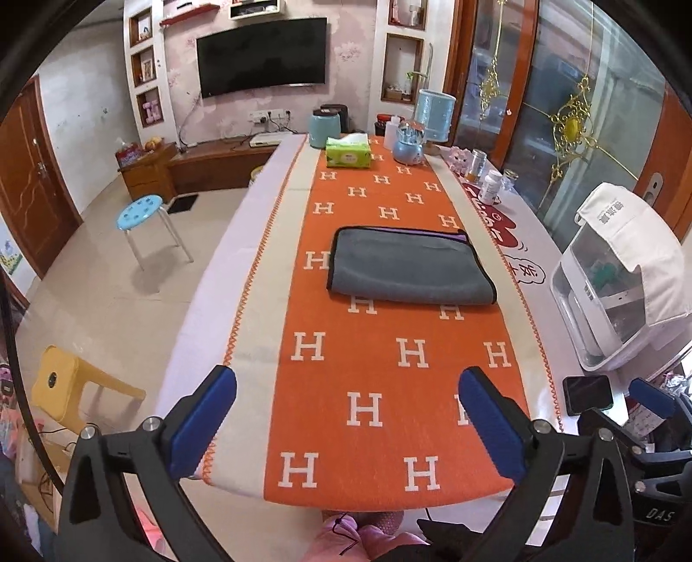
Where along the depth axis is the grey towel at pixel x=411, y=268, counting from the camera?
A. 246 mm B. 463 mm

B.

Nearer to camera: the green tissue box at pixel x=348, y=151, or the orange runner at pixel x=376, y=381?
A. the orange runner B. the green tissue box

A.

Point x=267, y=330 and point x=264, y=474: which one is nearer to the camera?
A. point x=267, y=330 B. point x=264, y=474

B.

